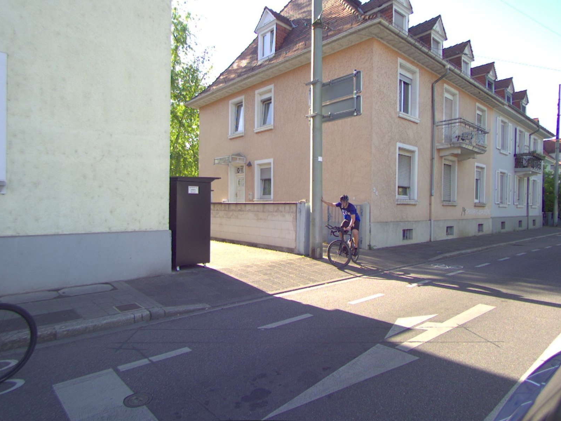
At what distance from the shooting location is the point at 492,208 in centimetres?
2120

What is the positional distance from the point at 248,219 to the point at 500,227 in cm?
1767

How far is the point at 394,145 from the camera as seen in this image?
43.8 ft

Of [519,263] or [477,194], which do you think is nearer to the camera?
[519,263]

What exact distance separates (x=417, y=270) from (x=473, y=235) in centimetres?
1149

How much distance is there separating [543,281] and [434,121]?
9.49 m

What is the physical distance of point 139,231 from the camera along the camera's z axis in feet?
21.5

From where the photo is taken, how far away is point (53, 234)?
5.56 m

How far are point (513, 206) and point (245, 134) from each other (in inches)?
729

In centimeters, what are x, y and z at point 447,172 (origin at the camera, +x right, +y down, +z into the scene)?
(800, -178, 1732)

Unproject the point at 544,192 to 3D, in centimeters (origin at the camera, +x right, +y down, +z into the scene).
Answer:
(2153, -140, 3007)

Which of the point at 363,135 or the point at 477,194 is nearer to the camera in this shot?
the point at 363,135

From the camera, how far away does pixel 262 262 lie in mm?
8544

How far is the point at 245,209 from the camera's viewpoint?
1195 cm

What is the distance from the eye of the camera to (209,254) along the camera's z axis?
31.1ft

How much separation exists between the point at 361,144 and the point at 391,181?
184 cm

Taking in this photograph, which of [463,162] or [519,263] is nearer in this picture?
[519,263]

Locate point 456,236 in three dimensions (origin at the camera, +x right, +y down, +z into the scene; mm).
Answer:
(8347, 1185, 17246)

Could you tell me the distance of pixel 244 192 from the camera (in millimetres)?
17554

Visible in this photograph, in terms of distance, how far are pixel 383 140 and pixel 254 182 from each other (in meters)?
6.63

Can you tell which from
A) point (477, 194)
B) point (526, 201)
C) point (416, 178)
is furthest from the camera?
point (526, 201)

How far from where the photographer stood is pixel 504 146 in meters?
23.1

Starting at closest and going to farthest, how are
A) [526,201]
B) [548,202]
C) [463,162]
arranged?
[463,162] → [526,201] → [548,202]
